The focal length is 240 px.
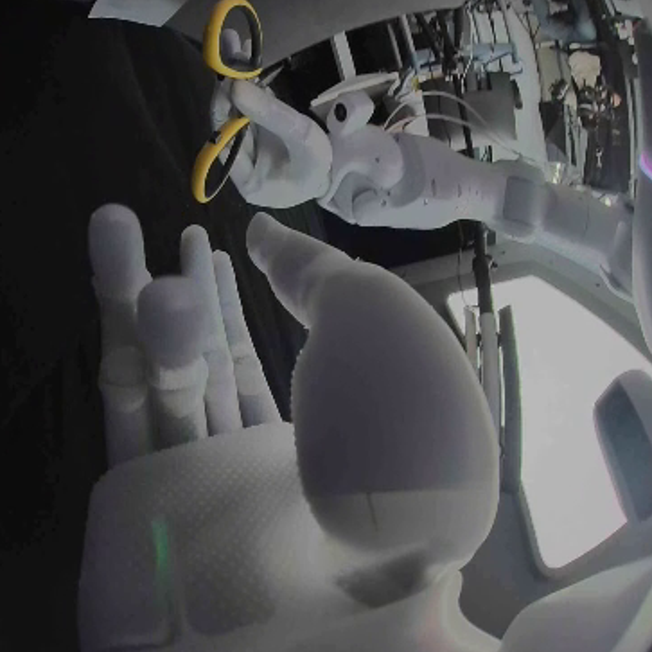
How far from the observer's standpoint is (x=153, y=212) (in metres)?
0.508

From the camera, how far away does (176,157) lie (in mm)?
592

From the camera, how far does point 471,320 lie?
0.590 m

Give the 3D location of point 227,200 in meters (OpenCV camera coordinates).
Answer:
(-0.393, -0.411, 0.874)

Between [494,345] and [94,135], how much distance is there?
1040mm

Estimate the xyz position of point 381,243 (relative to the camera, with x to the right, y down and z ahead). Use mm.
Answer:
(708, -815, 2943)

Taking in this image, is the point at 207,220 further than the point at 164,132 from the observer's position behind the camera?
Yes

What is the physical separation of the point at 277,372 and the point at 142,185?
3.020 feet

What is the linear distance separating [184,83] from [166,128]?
0.781ft

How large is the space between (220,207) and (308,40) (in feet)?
1.900

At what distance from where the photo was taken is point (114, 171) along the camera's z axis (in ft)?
1.233

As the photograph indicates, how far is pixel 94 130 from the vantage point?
30.8 centimetres

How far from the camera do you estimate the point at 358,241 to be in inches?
116.25

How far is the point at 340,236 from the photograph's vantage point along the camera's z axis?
2925 millimetres

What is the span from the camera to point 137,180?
0.448 metres

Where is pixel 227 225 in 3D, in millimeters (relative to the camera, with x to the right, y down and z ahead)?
(-383, -318, 865)

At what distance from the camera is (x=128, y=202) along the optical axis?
1.393ft

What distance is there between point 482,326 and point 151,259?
0.869 metres

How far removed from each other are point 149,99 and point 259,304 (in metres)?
0.798
